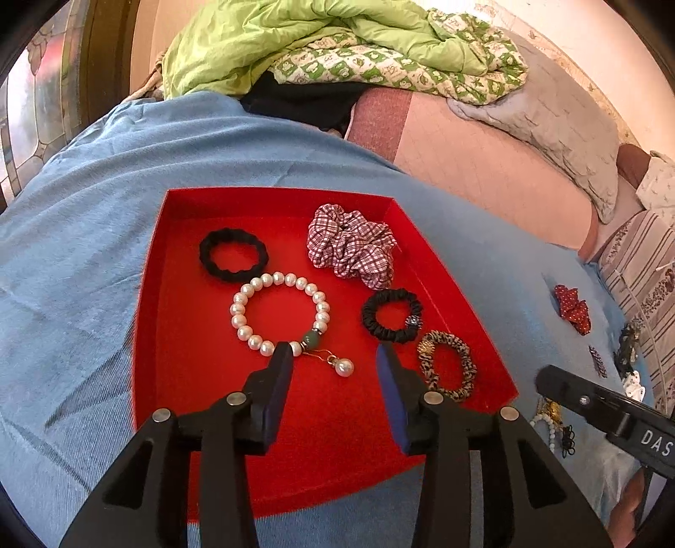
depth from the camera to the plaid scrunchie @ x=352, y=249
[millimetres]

204 millimetres.

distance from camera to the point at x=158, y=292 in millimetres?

155 millimetres.

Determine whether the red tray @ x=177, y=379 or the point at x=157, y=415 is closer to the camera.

The point at x=157, y=415.

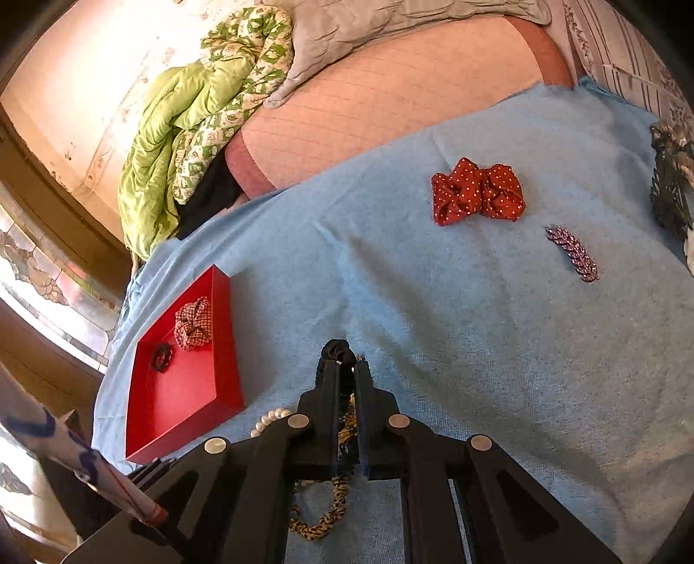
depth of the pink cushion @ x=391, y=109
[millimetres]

387 millimetres.

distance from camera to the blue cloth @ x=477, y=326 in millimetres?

168 millimetres.

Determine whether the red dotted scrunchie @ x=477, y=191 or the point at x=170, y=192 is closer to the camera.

The red dotted scrunchie @ x=477, y=191.

